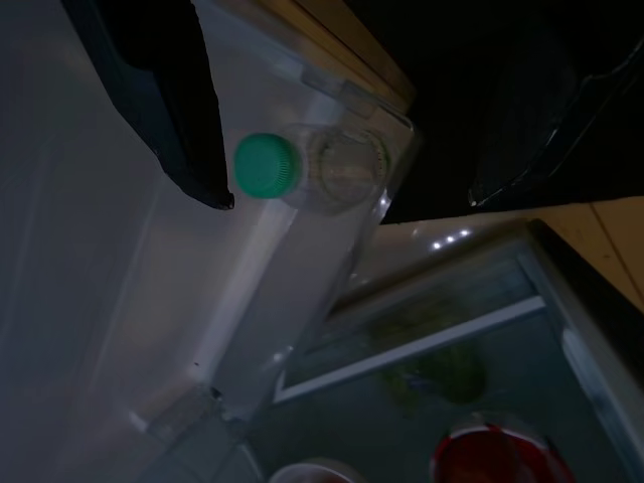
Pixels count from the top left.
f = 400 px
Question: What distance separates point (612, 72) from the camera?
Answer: 62 mm.

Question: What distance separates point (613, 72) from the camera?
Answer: 62 mm.

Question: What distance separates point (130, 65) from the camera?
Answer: 65 mm.

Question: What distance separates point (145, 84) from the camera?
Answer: 68 mm.

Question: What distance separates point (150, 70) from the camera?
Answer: 66 mm.

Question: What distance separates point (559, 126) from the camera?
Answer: 72 mm.

